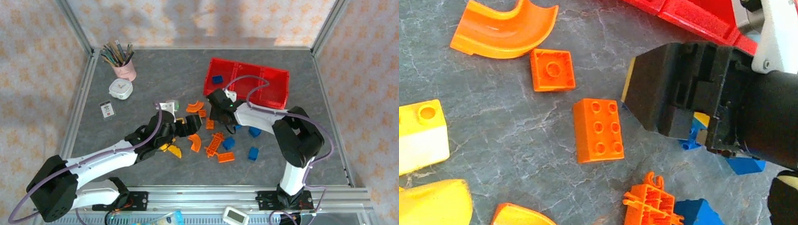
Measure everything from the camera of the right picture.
fingertip distance (the curved arch seen at <502, 30>): 17.1 centimeters
the square brick seen at <552, 70> horizontal side vs hand: Left
axial distance tip to the square brick seen at <552, 70>: 15.3 centimeters
fingertip-to-six-stud brick seen at <597, 129> distance: 14.1 centimeters
range to the yellow brick seen at <408, 138>: 15.5 centimeters
